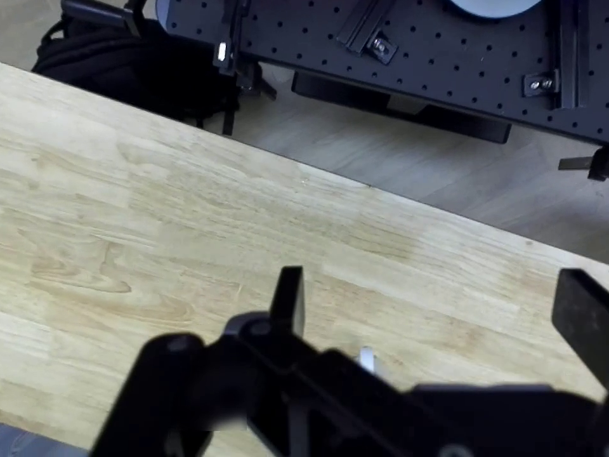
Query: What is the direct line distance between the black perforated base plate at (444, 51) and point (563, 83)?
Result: 13.6cm
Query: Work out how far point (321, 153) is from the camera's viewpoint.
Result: 134.2cm
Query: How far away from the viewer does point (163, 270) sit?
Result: 67.9cm
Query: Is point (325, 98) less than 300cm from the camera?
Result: Yes
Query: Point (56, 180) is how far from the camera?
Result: 67.8cm
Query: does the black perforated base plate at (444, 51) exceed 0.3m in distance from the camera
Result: Yes
